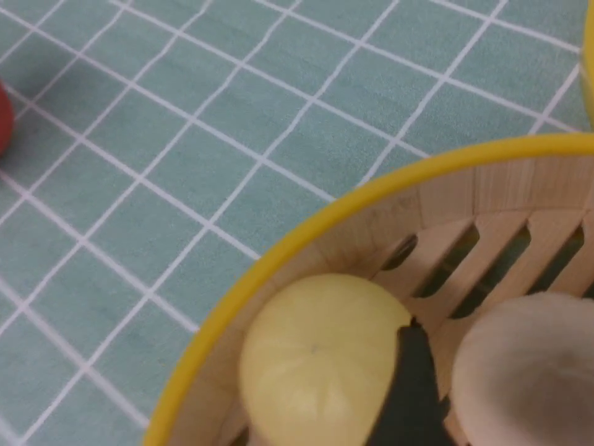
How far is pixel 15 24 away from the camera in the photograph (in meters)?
0.343

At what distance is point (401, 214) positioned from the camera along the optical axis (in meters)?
0.171

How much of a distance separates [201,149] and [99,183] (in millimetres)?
51

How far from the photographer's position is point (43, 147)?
0.285 metres

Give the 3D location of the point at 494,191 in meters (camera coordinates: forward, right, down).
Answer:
(0.169, 0.061, -0.010)

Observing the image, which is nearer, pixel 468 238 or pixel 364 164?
pixel 468 238

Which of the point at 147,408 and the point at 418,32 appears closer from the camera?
the point at 147,408

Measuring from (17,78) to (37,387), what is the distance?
17.7 cm

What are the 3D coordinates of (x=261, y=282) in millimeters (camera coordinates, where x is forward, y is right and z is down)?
(156, -10, 16)

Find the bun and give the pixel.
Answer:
[549,371]

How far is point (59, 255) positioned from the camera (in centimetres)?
25.1

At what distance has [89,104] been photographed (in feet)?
0.948

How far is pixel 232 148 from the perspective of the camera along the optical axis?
250 millimetres

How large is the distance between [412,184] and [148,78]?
6.88 inches

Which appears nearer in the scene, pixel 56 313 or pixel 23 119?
pixel 56 313

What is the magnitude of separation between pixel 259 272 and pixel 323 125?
0.338 ft

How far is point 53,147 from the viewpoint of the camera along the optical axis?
283mm

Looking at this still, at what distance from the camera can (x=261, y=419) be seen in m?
0.145
